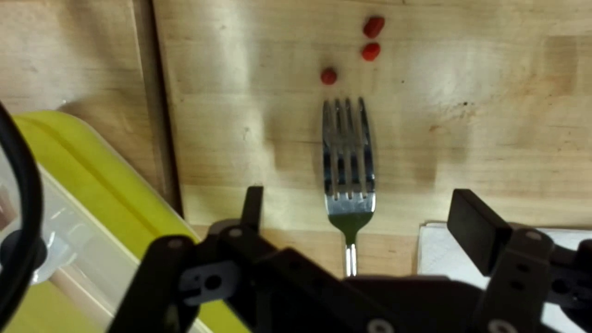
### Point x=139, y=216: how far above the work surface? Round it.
It's 0.04 m up.

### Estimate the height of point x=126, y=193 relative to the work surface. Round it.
Its height is 0.03 m.

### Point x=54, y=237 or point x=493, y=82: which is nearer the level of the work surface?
It's point x=493, y=82.

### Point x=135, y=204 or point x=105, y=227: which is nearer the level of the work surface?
It's point x=135, y=204.

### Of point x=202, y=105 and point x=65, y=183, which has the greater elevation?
It's point x=65, y=183.

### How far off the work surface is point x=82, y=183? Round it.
Its height is 0.05 m.

